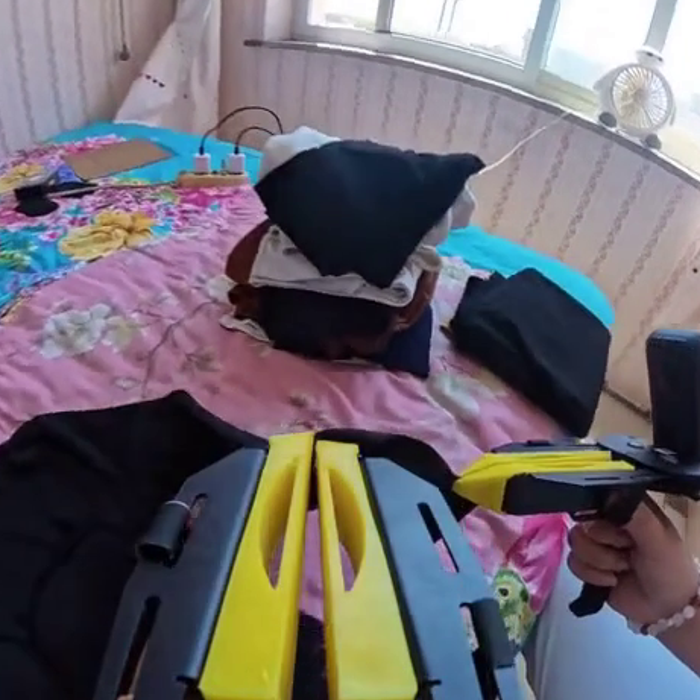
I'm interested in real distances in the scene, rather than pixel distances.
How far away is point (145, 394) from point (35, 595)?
0.996 ft

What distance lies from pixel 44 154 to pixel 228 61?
3.309ft

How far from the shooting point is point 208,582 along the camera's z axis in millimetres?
68

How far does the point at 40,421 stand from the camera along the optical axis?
460 mm

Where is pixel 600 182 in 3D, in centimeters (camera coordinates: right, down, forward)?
(88.3, -62.6, 135.6)

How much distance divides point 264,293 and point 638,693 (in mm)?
715

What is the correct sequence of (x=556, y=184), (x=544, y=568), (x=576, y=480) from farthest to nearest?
(x=556, y=184), (x=544, y=568), (x=576, y=480)

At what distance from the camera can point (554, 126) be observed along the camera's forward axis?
134.5cm

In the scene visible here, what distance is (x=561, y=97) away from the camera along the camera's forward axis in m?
1.344

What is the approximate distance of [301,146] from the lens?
59.8 centimetres

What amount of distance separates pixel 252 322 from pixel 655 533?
1.986 ft

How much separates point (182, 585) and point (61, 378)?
0.609m

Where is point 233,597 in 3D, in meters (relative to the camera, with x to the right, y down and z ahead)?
(-0.021, 0.044, 0.067)

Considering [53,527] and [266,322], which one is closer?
[53,527]

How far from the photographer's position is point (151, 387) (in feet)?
1.840

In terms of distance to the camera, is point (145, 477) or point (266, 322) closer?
point (145, 477)

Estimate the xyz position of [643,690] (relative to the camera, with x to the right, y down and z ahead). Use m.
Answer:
(0.317, 0.328, 0.288)

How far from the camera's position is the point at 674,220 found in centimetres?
125.5

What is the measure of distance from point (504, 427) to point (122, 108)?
1.930 metres

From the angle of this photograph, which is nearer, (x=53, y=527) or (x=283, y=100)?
(x=53, y=527)

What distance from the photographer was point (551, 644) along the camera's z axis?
0.399 metres

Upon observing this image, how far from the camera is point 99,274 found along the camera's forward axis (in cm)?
74.8

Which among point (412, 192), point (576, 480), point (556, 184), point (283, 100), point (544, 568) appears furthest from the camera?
point (283, 100)
